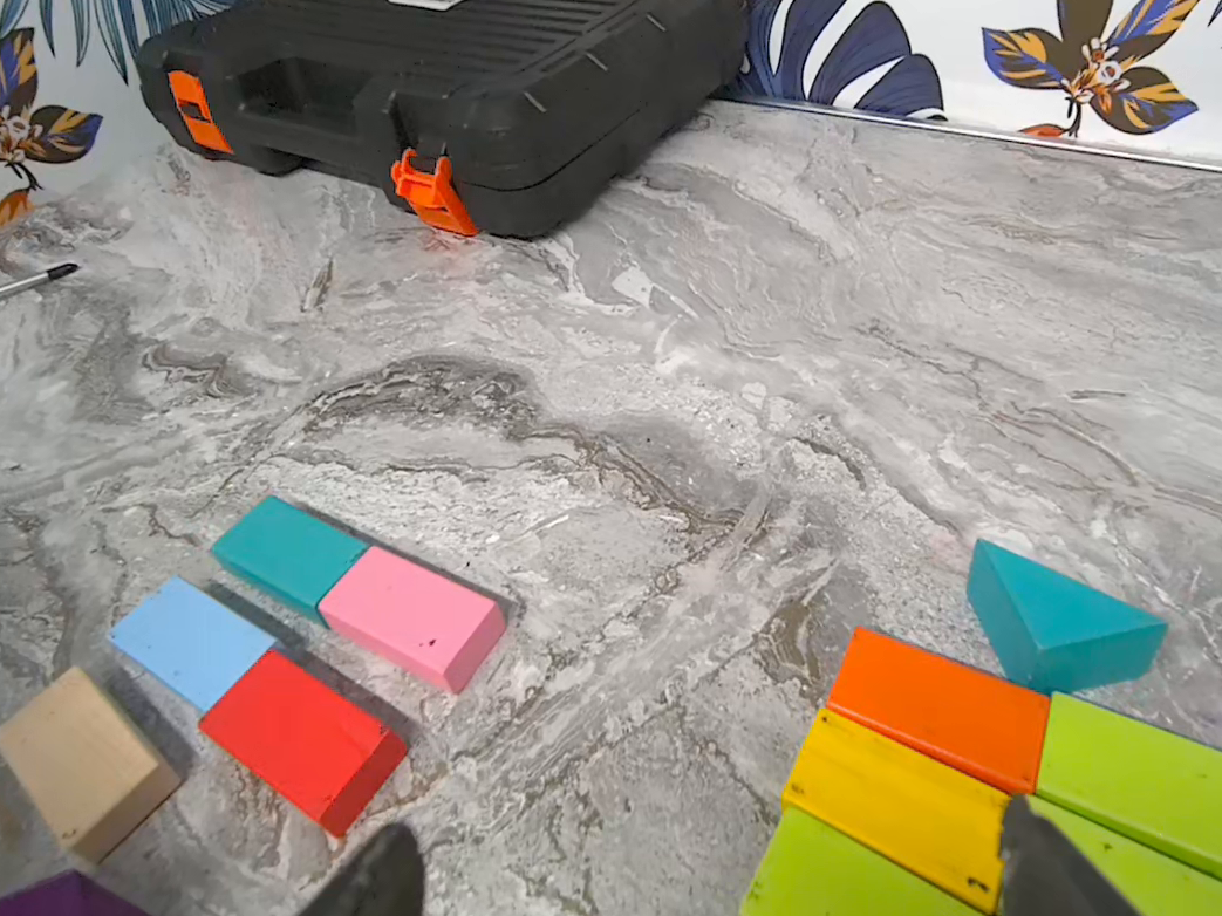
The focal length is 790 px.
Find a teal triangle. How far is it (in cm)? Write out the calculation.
Pixel: (1058, 626)
Endpoints: (1027, 687), (1074, 581)
Size in pixels = √((1074 - 1027)² + (687 - 581)²) = 116 px
Actual size ≈ 3.4 cm
Depth = focal length × actual size / size in pixels = 790 × 3.4 / 116 = 23.2 cm
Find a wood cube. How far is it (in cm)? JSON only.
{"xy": [83, 759], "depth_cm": 25.0}
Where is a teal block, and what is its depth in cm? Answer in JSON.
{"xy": [281, 548], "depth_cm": 30.0}
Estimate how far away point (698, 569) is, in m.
0.296
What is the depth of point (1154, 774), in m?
0.216
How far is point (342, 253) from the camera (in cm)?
48.5
